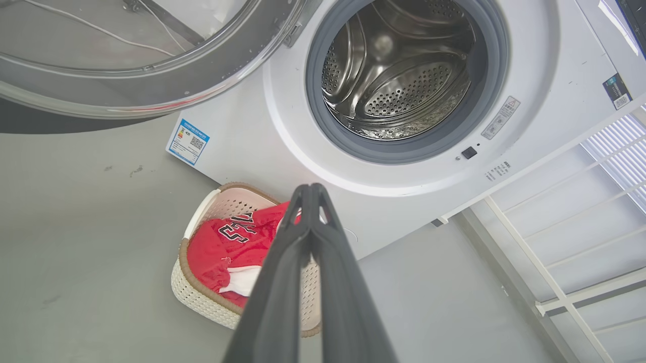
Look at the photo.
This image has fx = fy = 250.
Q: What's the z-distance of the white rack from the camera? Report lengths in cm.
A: 148.8 cm
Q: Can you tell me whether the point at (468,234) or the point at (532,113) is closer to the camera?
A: The point at (532,113)
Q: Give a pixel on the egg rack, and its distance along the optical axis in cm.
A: This image doesn't seem to have an egg rack in it.
